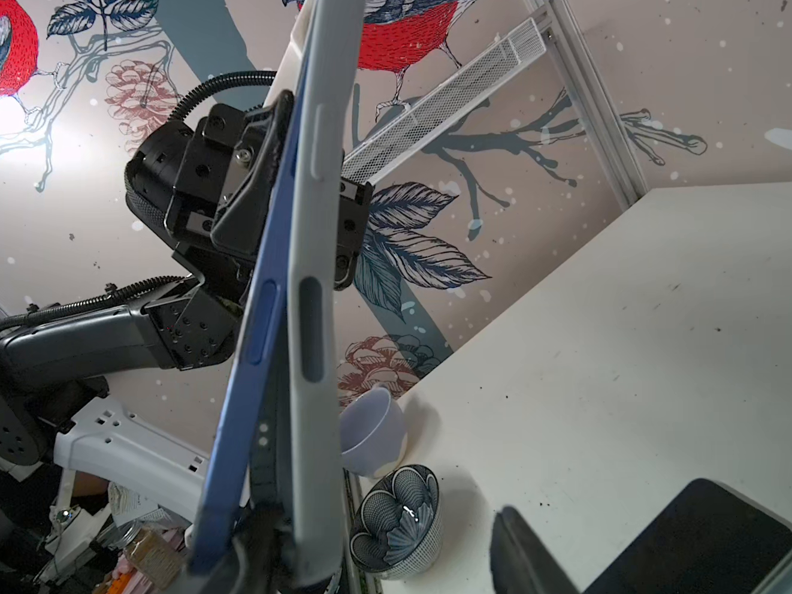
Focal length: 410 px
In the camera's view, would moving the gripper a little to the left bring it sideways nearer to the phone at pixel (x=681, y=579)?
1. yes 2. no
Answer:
2
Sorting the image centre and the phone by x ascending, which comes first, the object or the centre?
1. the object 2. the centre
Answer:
2
